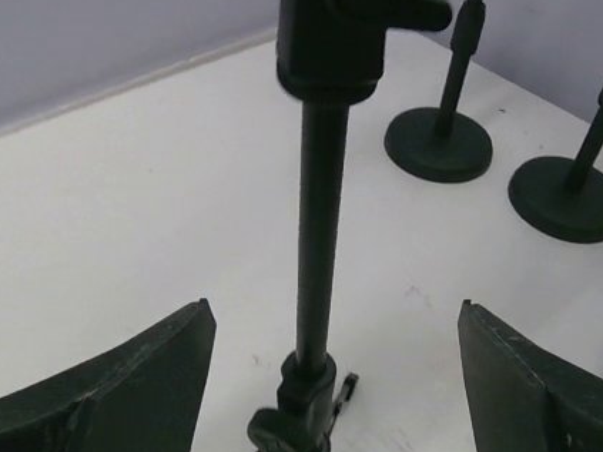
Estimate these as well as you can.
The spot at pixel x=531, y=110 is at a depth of 62.4 cm.
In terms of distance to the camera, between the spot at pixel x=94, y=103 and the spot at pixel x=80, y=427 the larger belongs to the spot at pixel x=94, y=103.
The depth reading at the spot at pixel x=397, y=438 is 34.6 cm.
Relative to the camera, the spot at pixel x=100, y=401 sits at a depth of 9.0 cm.
